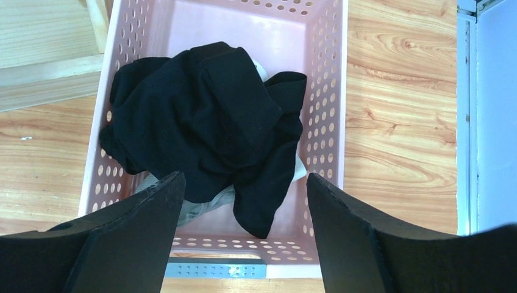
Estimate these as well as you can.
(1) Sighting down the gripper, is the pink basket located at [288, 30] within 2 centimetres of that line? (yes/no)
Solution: No
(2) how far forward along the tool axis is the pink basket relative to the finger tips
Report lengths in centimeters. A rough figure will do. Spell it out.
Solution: Twenty-four centimetres
